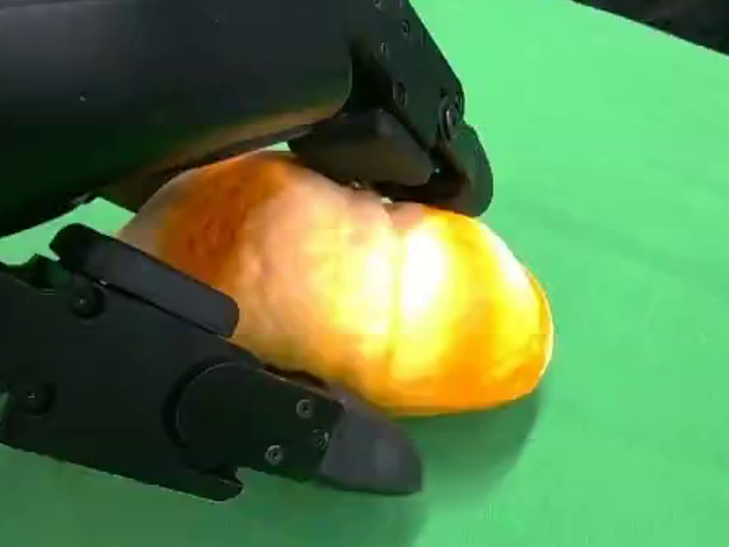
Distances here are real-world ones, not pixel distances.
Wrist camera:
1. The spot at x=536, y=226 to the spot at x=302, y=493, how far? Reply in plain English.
The real-world distance between the spot at x=536, y=226 and the spot at x=302, y=493 is approximately 13.3 cm.
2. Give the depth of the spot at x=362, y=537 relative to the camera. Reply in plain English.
The camera sees the spot at x=362, y=537 at a depth of 13.6 cm.
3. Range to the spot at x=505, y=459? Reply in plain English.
Relative to the camera, the spot at x=505, y=459 sits at a depth of 15.4 cm.
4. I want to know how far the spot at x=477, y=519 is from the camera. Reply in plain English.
The z-distance from the camera to the spot at x=477, y=519 is 14.1 cm.
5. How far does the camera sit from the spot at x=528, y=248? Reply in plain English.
The depth at the spot at x=528, y=248 is 22.0 cm.
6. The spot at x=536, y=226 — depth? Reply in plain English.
The distance from the camera to the spot at x=536, y=226 comes out to 23.0 cm.
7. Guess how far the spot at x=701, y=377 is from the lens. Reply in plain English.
From the viewpoint of this photo, the spot at x=701, y=377 is 18.2 cm away.
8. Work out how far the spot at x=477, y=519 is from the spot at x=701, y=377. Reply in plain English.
The spot at x=477, y=519 and the spot at x=701, y=377 sit about 8.6 cm from each other.
